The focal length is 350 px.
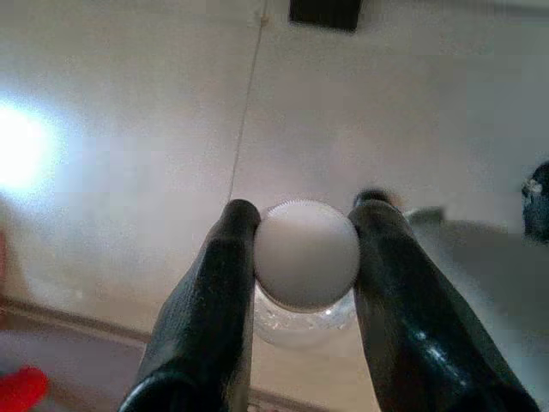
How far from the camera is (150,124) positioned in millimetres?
680

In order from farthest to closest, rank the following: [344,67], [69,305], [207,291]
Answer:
[69,305] > [344,67] > [207,291]

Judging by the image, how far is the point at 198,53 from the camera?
2.135 ft

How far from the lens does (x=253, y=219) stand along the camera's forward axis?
92 millimetres

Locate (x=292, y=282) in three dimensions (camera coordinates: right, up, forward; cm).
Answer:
(0.4, -1.9, 8.3)

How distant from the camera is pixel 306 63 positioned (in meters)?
0.631

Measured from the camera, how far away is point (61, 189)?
0.732 meters

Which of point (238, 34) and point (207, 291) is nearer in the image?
point (207, 291)

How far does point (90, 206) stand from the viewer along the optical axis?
72.8cm

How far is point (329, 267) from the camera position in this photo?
83 mm

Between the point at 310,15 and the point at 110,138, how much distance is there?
448mm

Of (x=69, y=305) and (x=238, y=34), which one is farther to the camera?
(x=69, y=305)

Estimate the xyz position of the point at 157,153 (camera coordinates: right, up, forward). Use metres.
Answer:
(-0.237, 0.100, 0.686)

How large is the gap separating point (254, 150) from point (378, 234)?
593mm

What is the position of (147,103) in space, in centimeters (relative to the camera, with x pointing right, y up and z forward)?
(-25.3, 19.5, 67.5)

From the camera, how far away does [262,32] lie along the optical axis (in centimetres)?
63.4

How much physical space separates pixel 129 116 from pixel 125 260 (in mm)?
298

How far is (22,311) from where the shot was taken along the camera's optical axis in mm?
814

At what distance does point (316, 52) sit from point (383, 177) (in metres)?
0.254

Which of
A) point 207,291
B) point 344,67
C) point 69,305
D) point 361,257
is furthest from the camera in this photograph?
point 69,305

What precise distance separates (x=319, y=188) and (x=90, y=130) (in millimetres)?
472

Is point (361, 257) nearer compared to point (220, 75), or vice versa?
point (361, 257)

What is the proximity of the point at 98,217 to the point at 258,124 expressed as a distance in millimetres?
391
